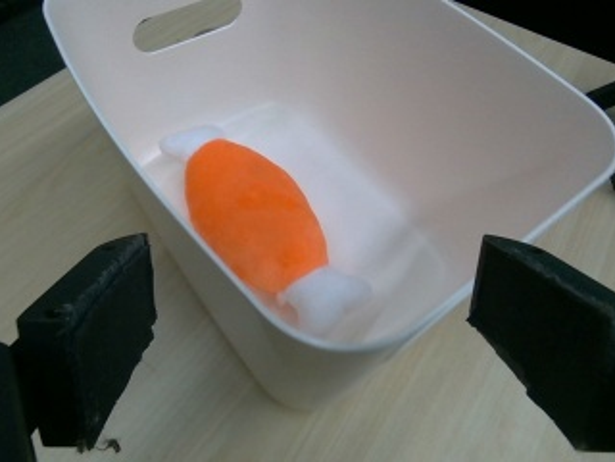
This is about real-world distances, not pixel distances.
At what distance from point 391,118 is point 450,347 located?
0.548 ft

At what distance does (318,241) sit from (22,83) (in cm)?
150.0

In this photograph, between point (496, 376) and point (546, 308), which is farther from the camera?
point (496, 376)

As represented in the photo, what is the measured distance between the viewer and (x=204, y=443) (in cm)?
23.7

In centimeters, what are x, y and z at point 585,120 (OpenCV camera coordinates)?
(12.8, -5.1, 20.1)

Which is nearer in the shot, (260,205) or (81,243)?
(260,205)

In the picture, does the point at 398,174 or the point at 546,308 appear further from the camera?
the point at 398,174

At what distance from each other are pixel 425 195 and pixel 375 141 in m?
0.059

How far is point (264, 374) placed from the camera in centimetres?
21.4

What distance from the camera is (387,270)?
1.007ft

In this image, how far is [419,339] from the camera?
0.284 meters

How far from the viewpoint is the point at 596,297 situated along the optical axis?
0.072 m

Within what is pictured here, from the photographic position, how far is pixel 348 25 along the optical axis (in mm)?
300

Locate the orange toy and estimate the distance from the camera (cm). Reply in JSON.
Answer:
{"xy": [256, 210], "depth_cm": 26.4}

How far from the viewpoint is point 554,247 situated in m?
0.335

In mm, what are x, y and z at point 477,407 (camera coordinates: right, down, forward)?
(105, 109, 266)

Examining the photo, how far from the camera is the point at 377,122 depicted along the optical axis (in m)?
0.328

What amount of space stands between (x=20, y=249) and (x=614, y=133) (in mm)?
359

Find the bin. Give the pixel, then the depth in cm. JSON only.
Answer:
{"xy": [533, 106], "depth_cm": 22.3}
